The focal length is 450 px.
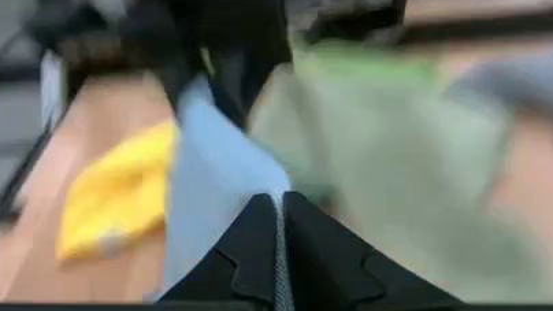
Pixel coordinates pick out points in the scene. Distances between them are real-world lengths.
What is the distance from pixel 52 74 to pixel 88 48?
0.355 meters

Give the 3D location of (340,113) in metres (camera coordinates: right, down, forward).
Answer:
(0.052, -0.036, 0.381)

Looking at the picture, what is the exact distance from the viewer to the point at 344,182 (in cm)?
35.7

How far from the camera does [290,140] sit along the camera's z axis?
0.380 metres

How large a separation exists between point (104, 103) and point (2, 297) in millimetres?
284

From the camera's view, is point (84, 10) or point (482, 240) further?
point (482, 240)

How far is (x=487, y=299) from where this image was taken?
294 millimetres

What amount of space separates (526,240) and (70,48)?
1.083 ft

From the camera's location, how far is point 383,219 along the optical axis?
13.38 inches

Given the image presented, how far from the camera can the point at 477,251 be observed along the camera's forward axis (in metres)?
0.316

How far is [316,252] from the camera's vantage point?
0.248ft

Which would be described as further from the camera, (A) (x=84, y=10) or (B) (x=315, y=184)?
(B) (x=315, y=184)

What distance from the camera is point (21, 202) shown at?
15.89 inches

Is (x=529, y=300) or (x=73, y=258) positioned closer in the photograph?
(x=529, y=300)

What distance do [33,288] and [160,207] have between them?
0.373 ft

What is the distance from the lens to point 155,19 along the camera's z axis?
0.193 meters

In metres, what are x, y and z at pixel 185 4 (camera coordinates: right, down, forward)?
(-0.043, -0.071, 0.203)

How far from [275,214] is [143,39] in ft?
0.430

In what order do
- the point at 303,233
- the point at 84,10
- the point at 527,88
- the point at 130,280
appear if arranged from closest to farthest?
1. the point at 303,233
2. the point at 84,10
3. the point at 130,280
4. the point at 527,88

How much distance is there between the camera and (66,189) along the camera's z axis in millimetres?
416

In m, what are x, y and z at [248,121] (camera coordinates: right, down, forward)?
(-0.014, -0.016, 0.209)

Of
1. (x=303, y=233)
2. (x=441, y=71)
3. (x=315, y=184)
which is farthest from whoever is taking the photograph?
(x=441, y=71)

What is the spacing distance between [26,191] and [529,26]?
0.630 metres
